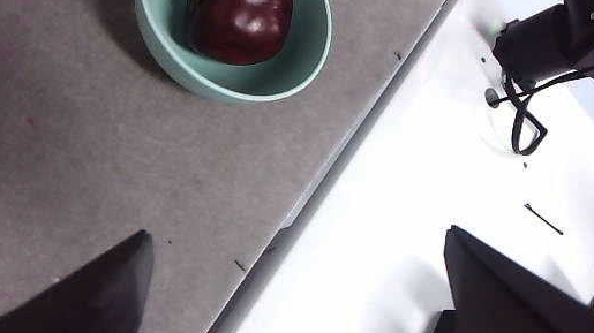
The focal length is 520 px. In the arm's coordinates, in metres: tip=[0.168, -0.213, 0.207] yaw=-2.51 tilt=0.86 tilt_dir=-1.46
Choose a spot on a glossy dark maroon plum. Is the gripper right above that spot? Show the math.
Glossy dark maroon plum: pixel (239, 0)
Spot straight below the gripper: (125, 286)
Error right in the picture ≈ 0.030 m
Error up in the picture ≈ 0.148 m
Picture right, in the arm's axes = (cos(yaw), sin(yaw)) = (cos(-2.51), sin(-2.51)) = (-0.807, -0.590)
Picture up, in the arm's axes = (-sin(yaw), cos(yaw)) = (0.590, -0.807)
Move = error right · picture right + error up · picture up = 0.030 · (-0.807, -0.590) + 0.148 · (0.590, -0.807) = (0.063, -0.137) m
Target = tip + move = (0.168, -0.213) + (0.063, -0.137) = (0.231, -0.350) m
Distance to move = √(0.063² + (-0.137)²) = 0.151 m
Lined up (within 0.02 m)? 0.151 ≥ 0.02, so no
